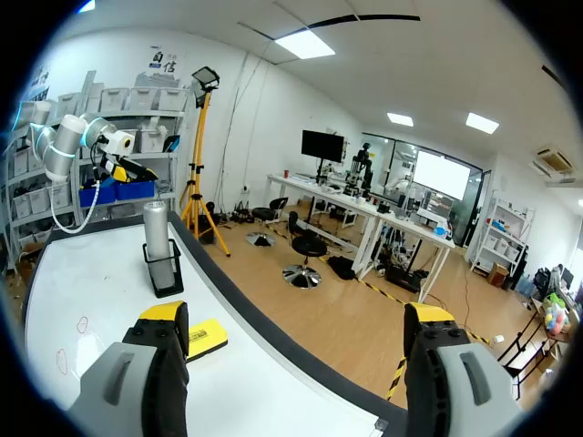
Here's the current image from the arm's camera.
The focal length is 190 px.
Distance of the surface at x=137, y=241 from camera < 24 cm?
nope
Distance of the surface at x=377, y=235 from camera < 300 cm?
yep
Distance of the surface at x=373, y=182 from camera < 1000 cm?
yep
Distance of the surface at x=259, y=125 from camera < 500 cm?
yep
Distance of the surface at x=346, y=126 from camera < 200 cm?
nope
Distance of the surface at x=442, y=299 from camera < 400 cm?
yep
